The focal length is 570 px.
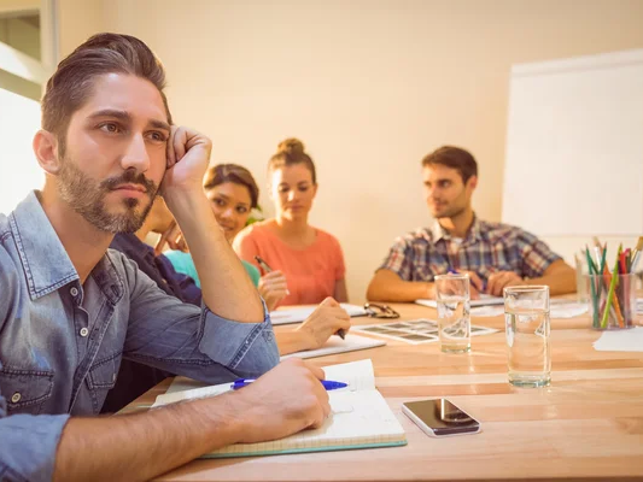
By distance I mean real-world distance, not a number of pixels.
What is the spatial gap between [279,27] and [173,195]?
312 cm

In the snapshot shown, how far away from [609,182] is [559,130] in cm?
41

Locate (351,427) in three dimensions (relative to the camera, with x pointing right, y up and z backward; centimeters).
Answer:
(4, -23, -72)

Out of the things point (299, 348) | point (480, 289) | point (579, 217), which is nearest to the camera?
point (299, 348)

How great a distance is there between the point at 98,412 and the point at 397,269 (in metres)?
1.98

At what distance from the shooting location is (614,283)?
4.71ft

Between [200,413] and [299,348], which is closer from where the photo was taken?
[200,413]

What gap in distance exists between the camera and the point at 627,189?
3.16 metres

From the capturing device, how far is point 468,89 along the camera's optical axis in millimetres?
3696

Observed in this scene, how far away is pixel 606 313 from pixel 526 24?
107 inches

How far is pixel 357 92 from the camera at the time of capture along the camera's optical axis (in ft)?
12.7

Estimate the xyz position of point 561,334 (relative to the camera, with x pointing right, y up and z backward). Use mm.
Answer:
(577, -225, -1387)

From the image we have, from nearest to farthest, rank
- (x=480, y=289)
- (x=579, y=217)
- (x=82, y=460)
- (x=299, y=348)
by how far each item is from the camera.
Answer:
(x=82, y=460) < (x=299, y=348) < (x=480, y=289) < (x=579, y=217)

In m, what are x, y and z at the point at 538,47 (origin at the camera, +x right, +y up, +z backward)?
(1.36, 1.21, -3.60)

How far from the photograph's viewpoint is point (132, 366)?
4.00ft

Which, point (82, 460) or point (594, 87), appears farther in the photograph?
point (594, 87)

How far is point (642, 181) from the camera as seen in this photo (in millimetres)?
3139

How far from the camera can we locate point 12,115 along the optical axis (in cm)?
293

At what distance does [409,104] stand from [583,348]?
2.82 m

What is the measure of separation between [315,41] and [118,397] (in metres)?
3.21

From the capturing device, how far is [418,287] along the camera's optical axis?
89.9 inches

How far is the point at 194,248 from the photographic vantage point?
3.61 ft

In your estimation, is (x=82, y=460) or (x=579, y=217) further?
(x=579, y=217)
